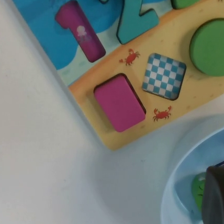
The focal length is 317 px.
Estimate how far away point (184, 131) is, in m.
0.218
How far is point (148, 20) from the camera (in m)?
0.187
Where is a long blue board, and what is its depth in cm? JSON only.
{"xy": [174, 52], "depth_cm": 19.8}
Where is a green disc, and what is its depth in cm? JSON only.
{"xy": [219, 45], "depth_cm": 19.0}
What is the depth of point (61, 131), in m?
0.220
